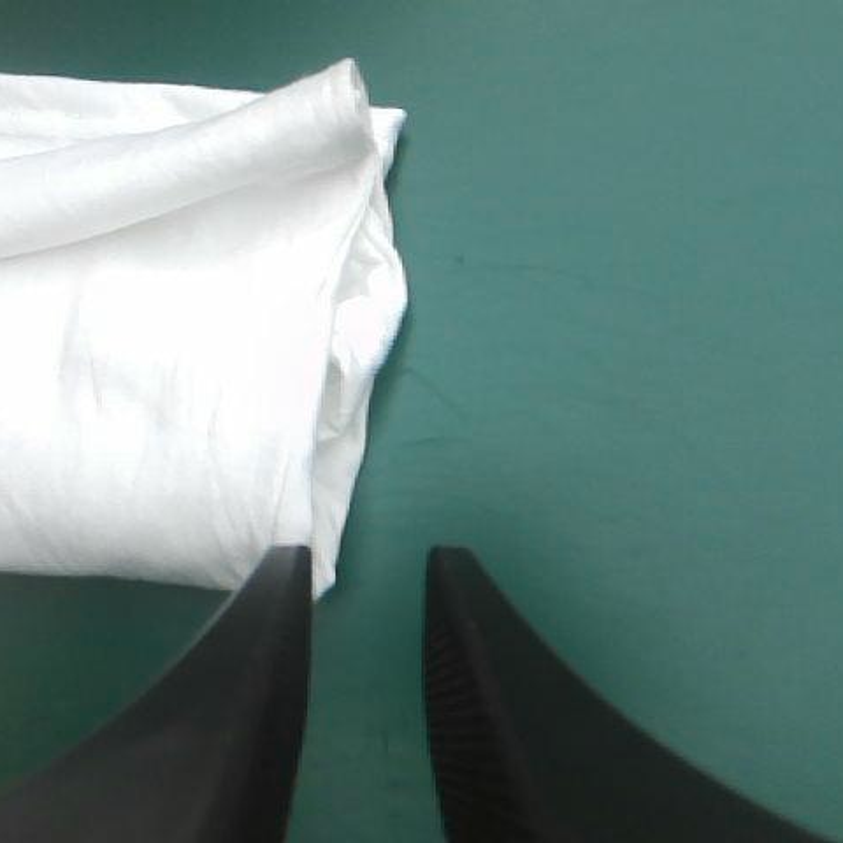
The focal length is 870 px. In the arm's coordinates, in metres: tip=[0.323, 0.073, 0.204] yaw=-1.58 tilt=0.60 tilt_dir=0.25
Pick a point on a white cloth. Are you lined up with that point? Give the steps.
White cloth: at (100, 308)
Spot straight below the gripper: (434, 592)
Offset right in the picture ≈ -0.100 m
Offset up in the picture ≈ 0.080 m
Picture right, in the arm's axes = (cos(yaw), sin(yaw)) = (cos(-1.58), sin(-1.58)) = (-0.009, -1.000)
Picture up, in the arm's axes = (-sin(yaw), cos(yaw)) = (1.000, -0.009)
Move = offset right · picture right + offset up · picture up = -0.100 · (-0.009, -1.000) + 0.080 · (1.000, -0.009) = (0.081, 0.099) m
New position = tip + move = (0.323, 0.073) + (0.081, 0.099) = (0.404, 0.172) m
Distance to move = √(0.081² + 0.099²) = 0.128 m
Lined up (within 0.02 m)? 0.128 ≥ 0.02, so no
